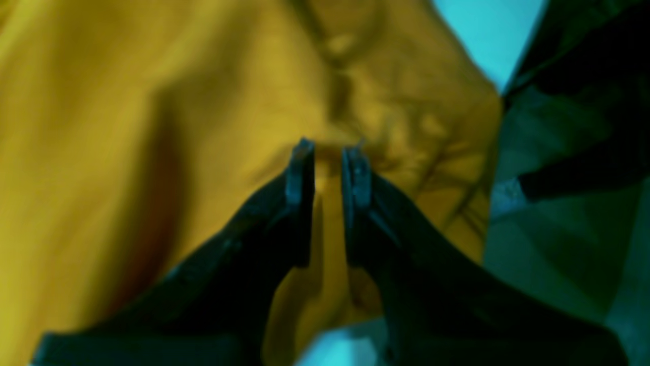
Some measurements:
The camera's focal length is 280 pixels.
<question>What's the distance to the point at column 164, row 300 from the camera position?
a: 0.05 meters b: 0.08 meters</question>
<answer>a</answer>
<question>What depth does the camera see the point at column 446, row 255 at?
a: 0.12 meters b: 0.06 meters</question>
<answer>b</answer>
<question>please estimate depth for the point at column 133, row 312
a: 0.02 meters b: 0.01 meters c: 0.05 meters d: 0.03 meters</question>
<answer>c</answer>
<question>how far is it the point at column 446, row 255 to the point at column 133, row 312
a: 0.03 meters b: 0.06 meters</question>
<answer>b</answer>
